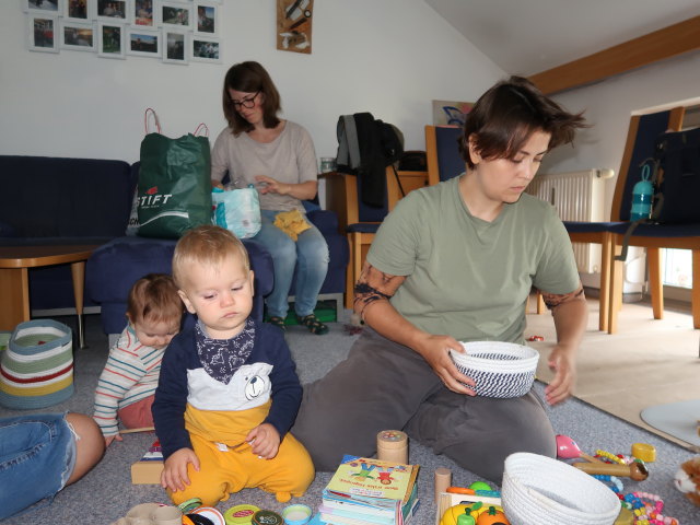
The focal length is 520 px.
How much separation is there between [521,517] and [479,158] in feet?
2.19

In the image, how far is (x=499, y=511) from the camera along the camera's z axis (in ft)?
2.57

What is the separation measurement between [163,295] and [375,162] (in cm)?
181

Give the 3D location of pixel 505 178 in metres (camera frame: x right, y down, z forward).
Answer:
(0.30, -0.16, 1.02)

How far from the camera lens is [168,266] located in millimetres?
1784

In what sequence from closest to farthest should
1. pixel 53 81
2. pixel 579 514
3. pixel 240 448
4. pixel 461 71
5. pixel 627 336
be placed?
pixel 579 514 → pixel 240 448 → pixel 627 336 → pixel 53 81 → pixel 461 71

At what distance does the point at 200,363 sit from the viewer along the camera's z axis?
1.00 metres

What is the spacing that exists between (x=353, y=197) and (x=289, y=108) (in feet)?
3.15

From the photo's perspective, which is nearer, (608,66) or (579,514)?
(579,514)

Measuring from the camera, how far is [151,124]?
3213mm

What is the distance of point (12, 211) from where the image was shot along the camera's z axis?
2576 millimetres

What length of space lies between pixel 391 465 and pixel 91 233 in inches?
91.0

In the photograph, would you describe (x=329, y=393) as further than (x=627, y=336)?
No

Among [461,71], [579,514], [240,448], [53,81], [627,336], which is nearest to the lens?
[579,514]

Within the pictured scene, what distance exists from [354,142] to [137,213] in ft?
4.02

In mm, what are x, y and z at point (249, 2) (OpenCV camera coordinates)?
(-638, -1656, 3322)

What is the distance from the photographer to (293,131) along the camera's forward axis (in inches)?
101

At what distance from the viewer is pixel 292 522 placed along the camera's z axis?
0.87 m

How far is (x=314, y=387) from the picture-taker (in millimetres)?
1197

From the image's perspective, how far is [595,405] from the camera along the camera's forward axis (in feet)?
5.01

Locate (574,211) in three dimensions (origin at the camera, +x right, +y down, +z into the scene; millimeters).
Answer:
(1484, -336, 3441)

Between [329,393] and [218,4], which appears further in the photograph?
[218,4]

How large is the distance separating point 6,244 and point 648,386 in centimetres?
251
